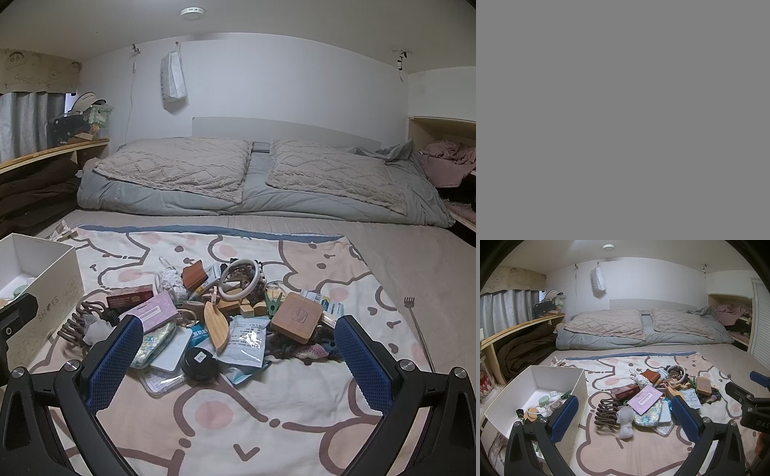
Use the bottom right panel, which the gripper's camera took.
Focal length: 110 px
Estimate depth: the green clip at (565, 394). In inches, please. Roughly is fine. 14 in
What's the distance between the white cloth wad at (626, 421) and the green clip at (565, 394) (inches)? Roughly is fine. 10 in
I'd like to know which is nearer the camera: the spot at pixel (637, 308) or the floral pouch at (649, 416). the floral pouch at (649, 416)
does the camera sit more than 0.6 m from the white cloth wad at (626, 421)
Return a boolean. false
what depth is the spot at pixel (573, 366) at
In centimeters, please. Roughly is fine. 58 cm
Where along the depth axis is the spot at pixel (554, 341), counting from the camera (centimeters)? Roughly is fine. 80 cm
